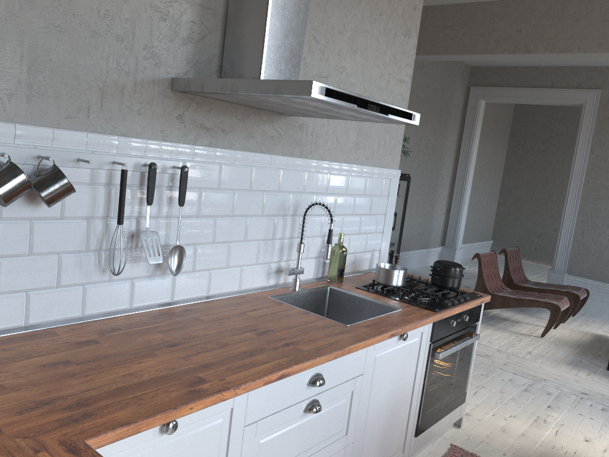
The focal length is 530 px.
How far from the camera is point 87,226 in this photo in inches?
72.8

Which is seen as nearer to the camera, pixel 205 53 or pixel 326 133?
pixel 205 53

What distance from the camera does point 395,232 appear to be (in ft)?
21.0

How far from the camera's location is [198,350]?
175cm

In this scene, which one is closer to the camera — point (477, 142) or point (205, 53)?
point (205, 53)

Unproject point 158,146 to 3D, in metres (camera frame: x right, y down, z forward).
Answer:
(-0.64, -0.31, 2.01)

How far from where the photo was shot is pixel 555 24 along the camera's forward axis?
4953mm

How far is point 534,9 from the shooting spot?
16.6 feet

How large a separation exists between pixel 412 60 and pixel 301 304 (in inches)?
70.5

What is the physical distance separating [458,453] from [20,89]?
8.93 ft

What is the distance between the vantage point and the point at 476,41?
17.8ft

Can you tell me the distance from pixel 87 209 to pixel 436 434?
85.5 inches

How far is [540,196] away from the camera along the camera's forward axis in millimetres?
10257

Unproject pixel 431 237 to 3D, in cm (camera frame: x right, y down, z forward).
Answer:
(171, 15, 865)

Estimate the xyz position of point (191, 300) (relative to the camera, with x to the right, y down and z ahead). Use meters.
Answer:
(-0.58, 0.31, 2.27)

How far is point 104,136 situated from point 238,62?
623mm

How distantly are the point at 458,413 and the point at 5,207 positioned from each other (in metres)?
2.61

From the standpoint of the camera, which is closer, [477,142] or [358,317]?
[358,317]

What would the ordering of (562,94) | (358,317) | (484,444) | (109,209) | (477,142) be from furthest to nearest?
(477,142) > (562,94) > (484,444) > (358,317) > (109,209)

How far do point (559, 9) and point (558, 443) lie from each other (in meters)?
3.85

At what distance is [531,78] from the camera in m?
8.03

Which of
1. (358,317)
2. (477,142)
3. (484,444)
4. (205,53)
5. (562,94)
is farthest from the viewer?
(477,142)

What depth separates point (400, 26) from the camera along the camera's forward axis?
3.24 metres
